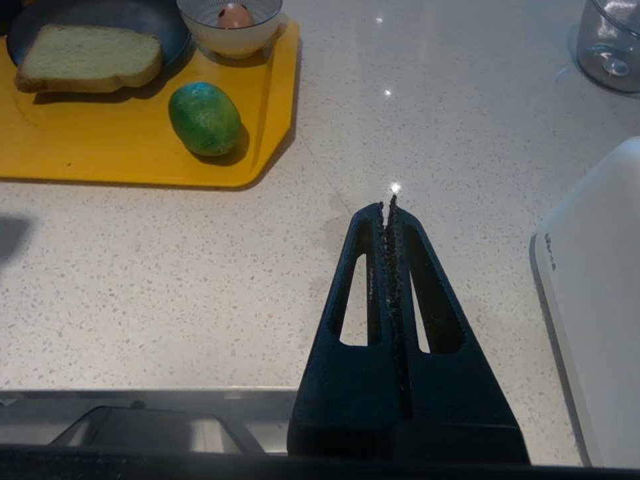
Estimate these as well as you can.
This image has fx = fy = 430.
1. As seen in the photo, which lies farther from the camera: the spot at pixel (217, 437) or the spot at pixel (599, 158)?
the spot at pixel (599, 158)
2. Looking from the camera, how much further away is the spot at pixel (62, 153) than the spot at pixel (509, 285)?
7.2cm
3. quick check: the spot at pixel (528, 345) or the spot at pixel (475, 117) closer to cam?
the spot at pixel (528, 345)
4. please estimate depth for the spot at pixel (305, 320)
35.3cm
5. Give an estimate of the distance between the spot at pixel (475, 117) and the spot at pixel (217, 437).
39.9cm
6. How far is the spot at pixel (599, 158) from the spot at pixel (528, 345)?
23.5cm
